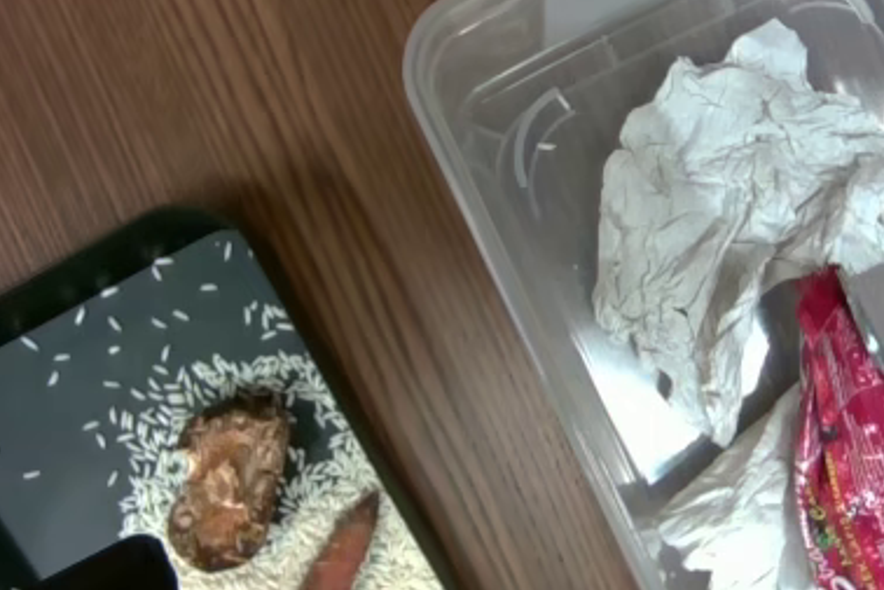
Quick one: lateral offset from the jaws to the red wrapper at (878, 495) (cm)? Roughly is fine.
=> From here, 12 centimeters to the right.
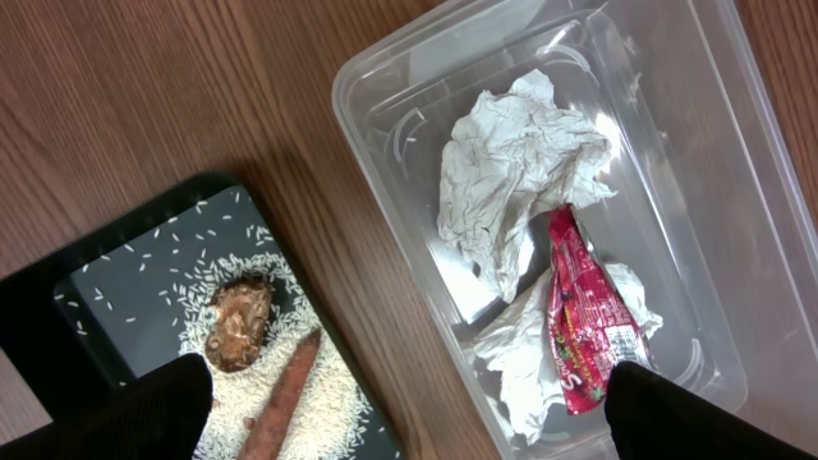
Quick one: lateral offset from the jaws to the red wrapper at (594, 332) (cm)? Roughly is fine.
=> From here, 12 centimeters to the right.
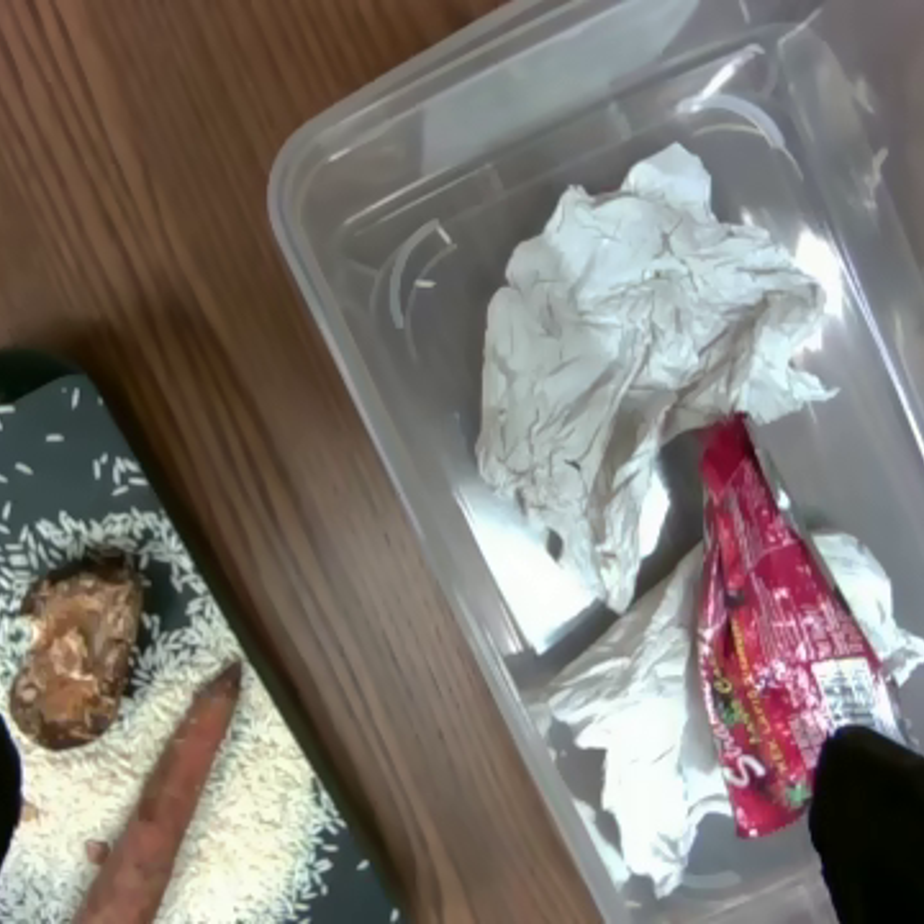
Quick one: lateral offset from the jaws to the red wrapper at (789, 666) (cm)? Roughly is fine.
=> From here, 12 centimeters to the right.
